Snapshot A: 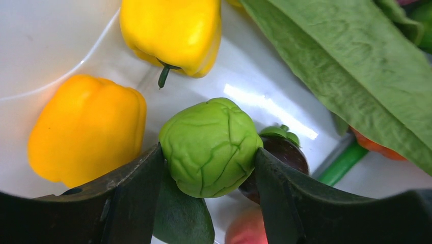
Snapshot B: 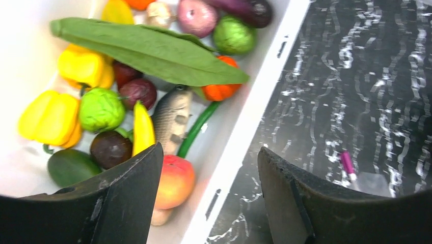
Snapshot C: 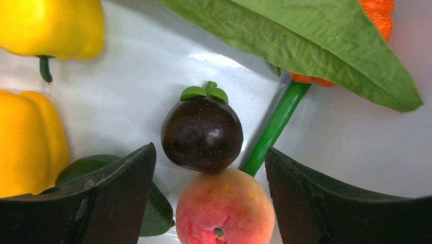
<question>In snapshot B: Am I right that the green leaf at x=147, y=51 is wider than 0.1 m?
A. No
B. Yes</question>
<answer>A.</answer>
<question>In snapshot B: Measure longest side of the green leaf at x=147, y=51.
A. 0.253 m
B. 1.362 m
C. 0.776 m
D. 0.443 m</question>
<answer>A.</answer>
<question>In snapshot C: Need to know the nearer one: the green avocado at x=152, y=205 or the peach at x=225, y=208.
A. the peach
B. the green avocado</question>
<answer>A.</answer>
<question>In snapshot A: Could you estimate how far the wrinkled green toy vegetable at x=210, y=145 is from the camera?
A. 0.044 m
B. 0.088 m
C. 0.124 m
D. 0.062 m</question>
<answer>C.</answer>
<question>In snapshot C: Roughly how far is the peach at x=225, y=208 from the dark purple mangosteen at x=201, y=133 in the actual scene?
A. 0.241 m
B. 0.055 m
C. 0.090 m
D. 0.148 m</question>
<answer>B.</answer>
